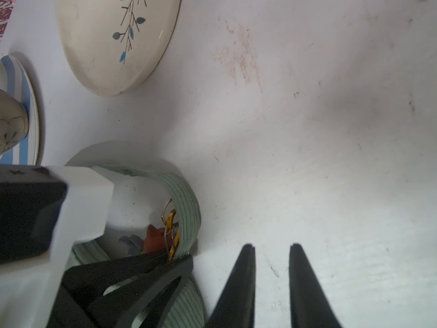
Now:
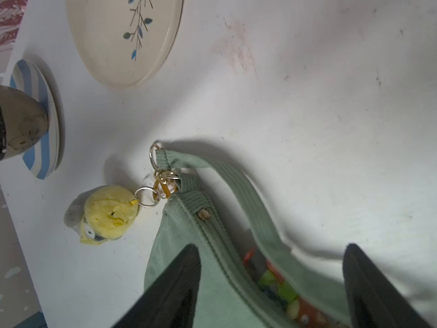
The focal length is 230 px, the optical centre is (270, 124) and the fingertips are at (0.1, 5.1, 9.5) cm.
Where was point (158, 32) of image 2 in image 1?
[150, 33]
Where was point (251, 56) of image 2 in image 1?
[255, 66]
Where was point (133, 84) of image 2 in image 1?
[119, 89]
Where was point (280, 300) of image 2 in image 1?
out of view
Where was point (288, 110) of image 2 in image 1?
[296, 132]
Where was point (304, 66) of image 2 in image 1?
[318, 81]
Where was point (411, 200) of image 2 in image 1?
out of view
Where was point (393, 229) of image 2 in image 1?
[424, 291]
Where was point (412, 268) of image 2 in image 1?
out of view
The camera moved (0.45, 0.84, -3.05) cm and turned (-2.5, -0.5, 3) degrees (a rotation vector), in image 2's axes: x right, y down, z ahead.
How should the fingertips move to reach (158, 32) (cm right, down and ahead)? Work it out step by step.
In image 1: (150, 33)
Lens distortion: small
Corrected for the turn = (150, 33) rotated by (2.5, 0.5, -3) degrees = (146, 28)
Disparity in x = 146 − 158 = -12 px
Pixels from centre = 146 − 270 = -124 px
Depth = (focal length × move right − pixels from centre × move ahead) / disparity = (230 × 0.45 − (-124) × (-3.05)) / (-12) = (103.5 − 378.2) / (-12) = -274.7 / (-12) = 22.9 cm
Right of the camera ≈ -11.2 cm
Down from the camera ≈ -8.5 cm
Offset = (right, down, depth) − fingertips = (-11.2, -8.5, 22.9) − (0.1, 5.1, 9.5) = (-11.3, -13.6, 13.4) cm
Is that point where the fingertips would close? no
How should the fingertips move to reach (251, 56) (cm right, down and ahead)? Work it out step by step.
In image 1: (255, 66)
Lens distortion: small
Corrected for the turn = (255, 66) rotated by (2.5, 0.5, -3) degrees = (254, 56)
Disparity in x = 254 − 251 = 3 px, too small to triangulate
Depth ≈ 19.8 cm
Right of the camera ≈ -1.7 cm
Down from the camera ≈ -5.5 cm
Offset = (right, down, depth) − fingertips = (-1.7, -5.5, 19.8) − (0.1, 5.1, 9.5) = (-1.8, -10.6, 10.3) cm
Is that point where the fingertips would close? no
